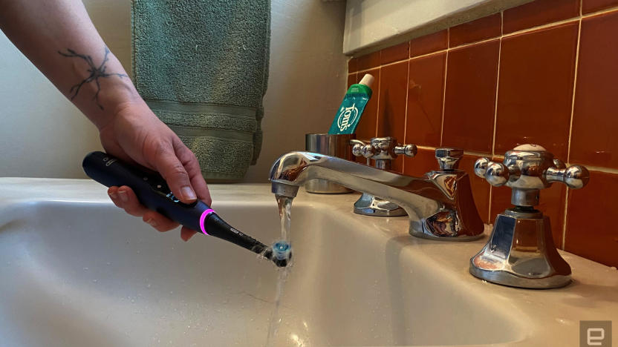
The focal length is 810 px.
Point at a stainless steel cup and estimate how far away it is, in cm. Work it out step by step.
Position in the image: (328, 150)
Endpoints: (324, 193), (331, 135)
Span in the image = √((331 − 324)² + (193 − 135)²) = 58 px
Physical span ≈ 8.6 cm
Distance = focal length × physical span ÷ span in the image = 810 × 8.6 ÷ 58 = 120.1 cm
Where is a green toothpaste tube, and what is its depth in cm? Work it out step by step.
Position in the image: (352, 107)
Endpoints: (336, 134), (370, 75)
Span in the image = √((370 − 336)² + (134 − 75)²) = 68 px
Physical span ≈ 10.3 cm
Distance = focal length × physical span ÷ span in the image = 810 × 10.3 ÷ 68 = 122.7 cm
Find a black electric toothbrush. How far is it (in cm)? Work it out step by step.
Position in the image: (172, 206)
Endpoints: (85, 159), (288, 261)
Span in the image = √((288 − 85)² + (261 − 159)²) = 227 px
Physical span ≈ 25.2 cm
Distance = focal length × physical span ÷ span in the image = 810 × 25.2 ÷ 227 = 89.9 cm
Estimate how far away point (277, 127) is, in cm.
142.7
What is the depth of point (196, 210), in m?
0.873
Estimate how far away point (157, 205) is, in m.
0.904
